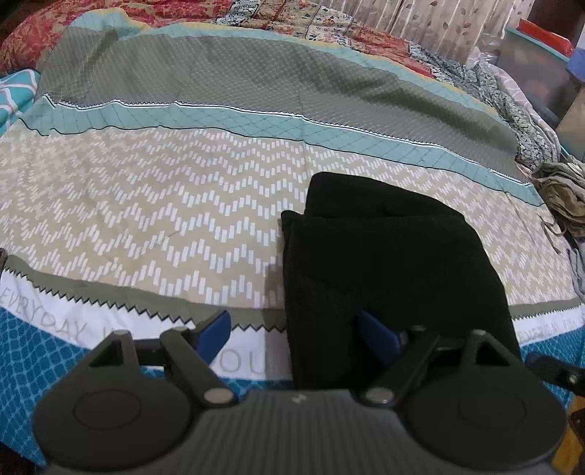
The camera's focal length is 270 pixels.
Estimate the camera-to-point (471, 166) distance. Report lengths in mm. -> 493
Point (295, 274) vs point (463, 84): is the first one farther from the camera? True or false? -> False.
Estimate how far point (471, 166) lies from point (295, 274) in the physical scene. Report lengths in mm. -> 534
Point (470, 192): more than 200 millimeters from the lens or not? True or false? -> True.
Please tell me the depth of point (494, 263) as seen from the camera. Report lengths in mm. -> 313
